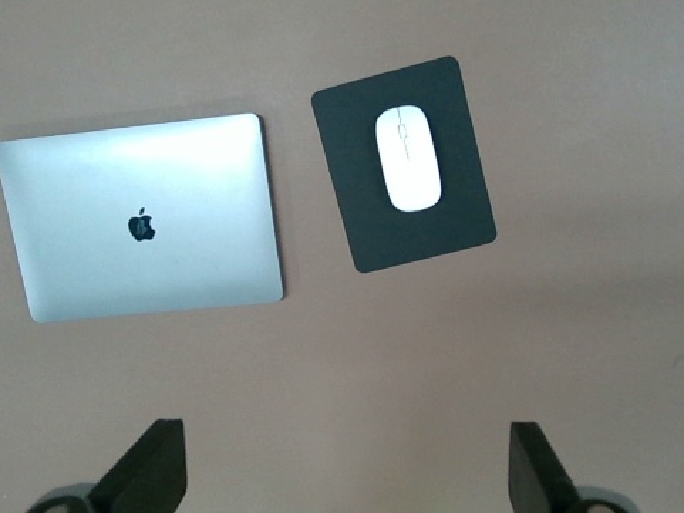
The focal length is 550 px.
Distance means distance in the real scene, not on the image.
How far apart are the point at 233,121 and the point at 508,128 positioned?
0.976 ft

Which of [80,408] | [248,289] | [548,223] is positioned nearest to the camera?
[548,223]

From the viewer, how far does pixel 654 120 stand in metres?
0.564

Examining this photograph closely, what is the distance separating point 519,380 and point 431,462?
0.147 m

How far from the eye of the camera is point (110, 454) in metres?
0.704

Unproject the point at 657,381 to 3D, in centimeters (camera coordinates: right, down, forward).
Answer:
(36.8, 14.6, 61.8)

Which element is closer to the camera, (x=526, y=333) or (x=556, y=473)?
(x=556, y=473)

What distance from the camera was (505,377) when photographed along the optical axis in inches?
25.02

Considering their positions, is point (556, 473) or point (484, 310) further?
point (484, 310)

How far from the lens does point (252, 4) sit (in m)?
0.586

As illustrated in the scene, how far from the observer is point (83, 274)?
657mm

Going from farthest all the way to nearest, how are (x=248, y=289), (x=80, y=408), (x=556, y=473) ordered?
(x=80, y=408) > (x=248, y=289) > (x=556, y=473)

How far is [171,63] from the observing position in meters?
0.606

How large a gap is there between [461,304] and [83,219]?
440 mm

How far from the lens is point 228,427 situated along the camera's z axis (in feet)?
2.237

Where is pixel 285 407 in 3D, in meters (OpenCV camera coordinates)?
(-0.067, 0.180, 0.670)

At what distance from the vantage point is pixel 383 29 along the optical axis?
576mm

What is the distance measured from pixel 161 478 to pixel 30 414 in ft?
2.204

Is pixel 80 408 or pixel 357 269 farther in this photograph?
pixel 80 408

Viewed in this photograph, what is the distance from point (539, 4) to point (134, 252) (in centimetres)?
52.0

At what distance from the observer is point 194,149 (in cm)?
61.3

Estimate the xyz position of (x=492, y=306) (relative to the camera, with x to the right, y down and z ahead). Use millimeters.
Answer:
(172, 57, 621)

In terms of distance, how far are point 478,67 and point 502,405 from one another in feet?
1.270
